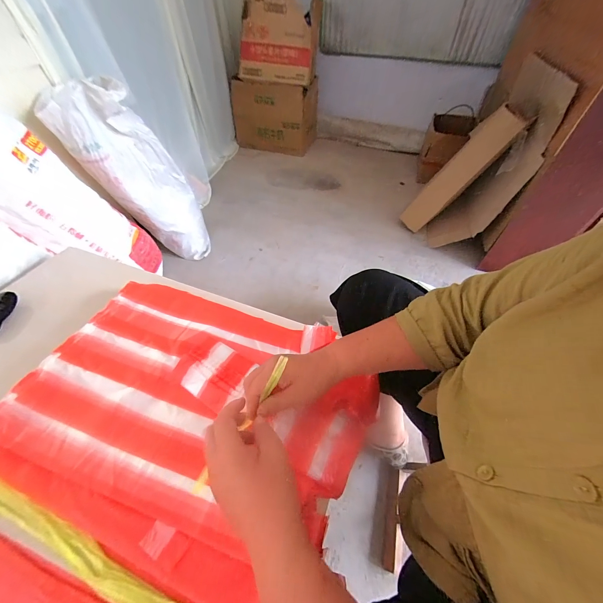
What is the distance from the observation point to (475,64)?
5.721 ft

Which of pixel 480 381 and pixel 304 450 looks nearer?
pixel 480 381

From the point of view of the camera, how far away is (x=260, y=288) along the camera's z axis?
4.046 ft

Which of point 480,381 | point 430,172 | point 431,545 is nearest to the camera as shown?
point 480,381

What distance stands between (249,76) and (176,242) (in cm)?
131.9

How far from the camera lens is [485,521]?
0.236 meters

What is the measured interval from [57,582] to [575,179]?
5.127ft

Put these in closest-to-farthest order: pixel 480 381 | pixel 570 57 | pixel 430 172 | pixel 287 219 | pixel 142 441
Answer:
pixel 480 381 → pixel 142 441 → pixel 570 57 → pixel 287 219 → pixel 430 172

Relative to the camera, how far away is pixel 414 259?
1324 mm

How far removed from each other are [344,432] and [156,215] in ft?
3.594

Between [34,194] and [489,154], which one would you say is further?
[489,154]

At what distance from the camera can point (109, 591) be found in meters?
0.303

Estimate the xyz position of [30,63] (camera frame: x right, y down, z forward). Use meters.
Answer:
(-0.837, -0.734, 0.837)

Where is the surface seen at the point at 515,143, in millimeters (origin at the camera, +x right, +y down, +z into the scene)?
(840, -622, 1067)

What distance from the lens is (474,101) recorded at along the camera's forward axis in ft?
6.480

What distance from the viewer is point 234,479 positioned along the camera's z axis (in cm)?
26.0

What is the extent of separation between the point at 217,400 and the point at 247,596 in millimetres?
214

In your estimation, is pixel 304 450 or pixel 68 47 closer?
pixel 304 450

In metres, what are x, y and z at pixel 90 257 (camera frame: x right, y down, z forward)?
(-0.515, -0.107, 0.663)

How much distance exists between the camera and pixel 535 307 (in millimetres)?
259

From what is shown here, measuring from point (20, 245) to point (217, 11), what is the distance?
169.1cm

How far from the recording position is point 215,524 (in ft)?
1.076

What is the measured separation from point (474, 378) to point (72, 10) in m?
1.580
